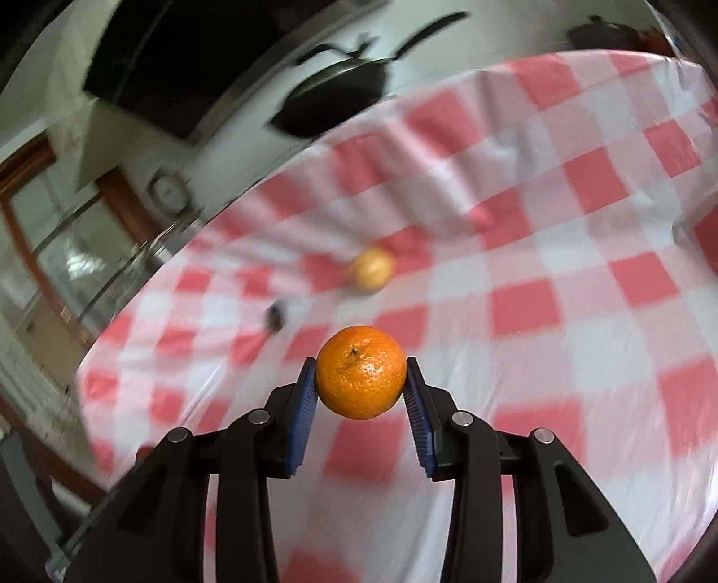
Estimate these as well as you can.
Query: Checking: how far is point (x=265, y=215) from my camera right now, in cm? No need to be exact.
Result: Looks like 33 centimetres.
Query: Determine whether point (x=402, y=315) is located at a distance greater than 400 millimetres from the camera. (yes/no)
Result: no
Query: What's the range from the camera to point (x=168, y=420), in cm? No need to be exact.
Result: Estimated at 29 centimetres.
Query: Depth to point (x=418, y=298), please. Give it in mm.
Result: 268 millimetres from the camera.
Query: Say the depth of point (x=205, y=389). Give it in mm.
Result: Depth: 337 millimetres.
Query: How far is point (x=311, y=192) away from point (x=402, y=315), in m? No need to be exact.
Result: Close to 0.17 metres.
